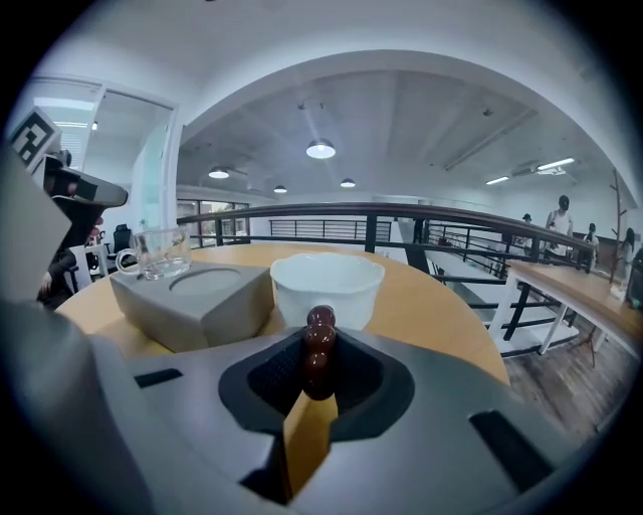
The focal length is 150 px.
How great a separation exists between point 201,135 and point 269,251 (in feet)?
14.352

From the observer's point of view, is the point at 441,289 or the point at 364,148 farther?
the point at 364,148

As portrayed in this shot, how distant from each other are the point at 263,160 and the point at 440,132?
537.6cm

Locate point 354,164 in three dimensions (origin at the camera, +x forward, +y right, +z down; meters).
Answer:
(4.909, 1.141, -3.231)

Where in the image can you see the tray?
(166, 311)

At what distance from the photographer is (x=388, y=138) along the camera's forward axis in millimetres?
3424

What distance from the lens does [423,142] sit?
3.255m

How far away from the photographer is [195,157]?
10.145ft

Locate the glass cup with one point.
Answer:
[160,251]

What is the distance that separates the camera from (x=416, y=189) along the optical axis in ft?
16.201

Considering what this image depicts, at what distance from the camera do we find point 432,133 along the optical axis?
2.751 m

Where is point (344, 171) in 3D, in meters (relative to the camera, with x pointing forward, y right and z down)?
(5.222, 0.814, -3.105)

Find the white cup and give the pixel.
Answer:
(328, 287)

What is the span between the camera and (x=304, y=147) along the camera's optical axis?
399.9 cm

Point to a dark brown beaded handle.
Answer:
(322, 327)

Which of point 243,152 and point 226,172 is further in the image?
point 243,152

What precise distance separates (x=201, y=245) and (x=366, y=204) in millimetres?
5730

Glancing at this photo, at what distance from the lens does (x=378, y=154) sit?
438.3 centimetres

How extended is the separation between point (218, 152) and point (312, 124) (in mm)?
2913

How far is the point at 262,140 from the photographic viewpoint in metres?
3.403

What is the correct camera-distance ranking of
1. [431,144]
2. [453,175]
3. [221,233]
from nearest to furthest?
[221,233] < [431,144] < [453,175]
